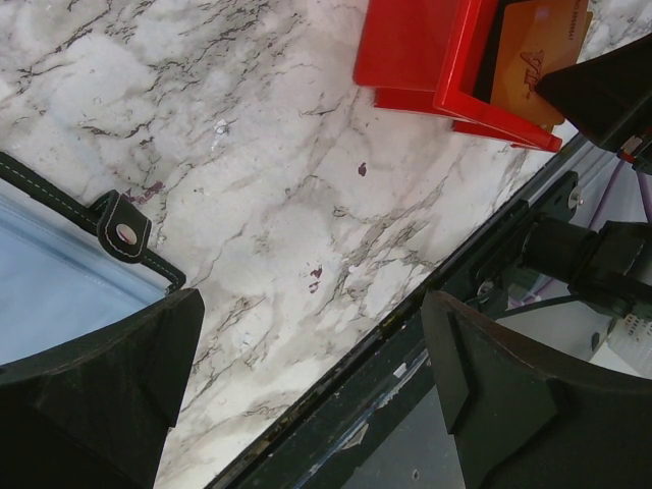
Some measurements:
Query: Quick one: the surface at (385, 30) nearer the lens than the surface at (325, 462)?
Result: yes
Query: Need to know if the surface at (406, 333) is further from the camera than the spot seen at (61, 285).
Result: yes
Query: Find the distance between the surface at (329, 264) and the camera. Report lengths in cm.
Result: The surface at (329, 264) sits about 29.2 centimetres away.
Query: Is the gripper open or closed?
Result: Open
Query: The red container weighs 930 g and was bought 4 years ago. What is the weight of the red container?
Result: The red container weighs 930 g.
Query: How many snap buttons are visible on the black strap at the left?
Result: One
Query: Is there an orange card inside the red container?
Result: Yes
